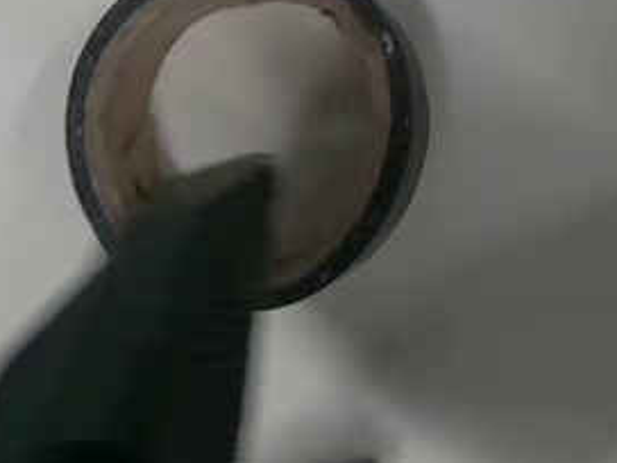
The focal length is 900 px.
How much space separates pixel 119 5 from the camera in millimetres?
110

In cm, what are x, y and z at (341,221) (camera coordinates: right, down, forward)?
(0.4, -0.1, 10.9)

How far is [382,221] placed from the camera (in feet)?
0.34

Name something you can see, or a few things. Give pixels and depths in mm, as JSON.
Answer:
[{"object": "tape roll", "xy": [389, 114], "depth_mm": 102}]

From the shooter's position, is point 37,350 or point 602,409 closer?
point 37,350

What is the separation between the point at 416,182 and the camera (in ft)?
0.36

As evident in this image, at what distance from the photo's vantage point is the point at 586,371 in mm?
106

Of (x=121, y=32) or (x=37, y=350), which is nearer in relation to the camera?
(x=37, y=350)

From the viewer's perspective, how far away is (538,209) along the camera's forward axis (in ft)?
0.34

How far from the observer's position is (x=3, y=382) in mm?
75

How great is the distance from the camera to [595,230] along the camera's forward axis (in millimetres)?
103

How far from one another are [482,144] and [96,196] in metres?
0.05

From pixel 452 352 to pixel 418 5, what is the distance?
0.04m

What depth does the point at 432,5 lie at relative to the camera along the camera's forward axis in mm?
106

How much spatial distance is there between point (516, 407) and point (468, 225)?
2.3cm

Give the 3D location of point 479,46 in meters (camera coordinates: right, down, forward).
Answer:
(0.020, -0.022, 0.104)

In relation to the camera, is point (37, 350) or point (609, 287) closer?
point (37, 350)
